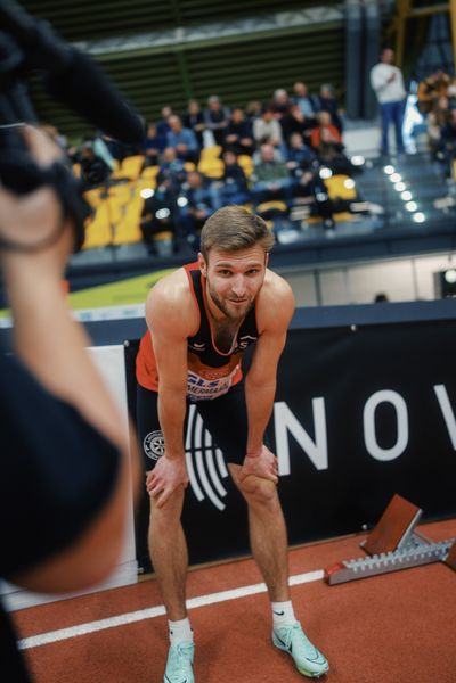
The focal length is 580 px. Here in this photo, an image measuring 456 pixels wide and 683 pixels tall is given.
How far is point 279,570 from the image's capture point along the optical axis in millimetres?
2428

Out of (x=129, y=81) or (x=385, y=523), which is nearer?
(x=385, y=523)

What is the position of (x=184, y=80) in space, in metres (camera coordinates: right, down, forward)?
(-1.18, -7.04, 15.64)

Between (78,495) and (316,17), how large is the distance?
54.2 ft

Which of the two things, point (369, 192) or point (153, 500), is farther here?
point (369, 192)

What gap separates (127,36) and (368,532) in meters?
14.8

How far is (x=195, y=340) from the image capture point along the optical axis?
2.32m

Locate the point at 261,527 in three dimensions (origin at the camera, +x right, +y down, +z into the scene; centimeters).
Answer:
(14, 79, 246)

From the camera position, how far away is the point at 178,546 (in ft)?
7.93

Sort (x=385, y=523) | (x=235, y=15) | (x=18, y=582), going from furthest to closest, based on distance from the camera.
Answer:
(x=235, y=15) → (x=385, y=523) → (x=18, y=582)

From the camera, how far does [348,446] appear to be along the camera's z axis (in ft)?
11.2

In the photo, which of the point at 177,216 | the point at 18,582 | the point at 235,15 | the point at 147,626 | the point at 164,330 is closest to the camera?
the point at 18,582

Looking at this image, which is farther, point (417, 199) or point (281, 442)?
point (417, 199)

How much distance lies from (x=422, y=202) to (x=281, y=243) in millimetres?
2502

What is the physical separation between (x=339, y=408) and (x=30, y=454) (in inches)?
117

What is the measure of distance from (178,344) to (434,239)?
8480mm

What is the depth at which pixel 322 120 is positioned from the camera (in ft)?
32.8

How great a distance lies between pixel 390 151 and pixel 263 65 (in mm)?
7012

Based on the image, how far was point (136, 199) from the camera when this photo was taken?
9.20 metres

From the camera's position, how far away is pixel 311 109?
11422mm

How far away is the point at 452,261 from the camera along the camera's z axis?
33.2 ft

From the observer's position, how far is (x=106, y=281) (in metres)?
9.34

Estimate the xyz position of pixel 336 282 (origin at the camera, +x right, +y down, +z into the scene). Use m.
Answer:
(1.99, -1.07, 10.60)
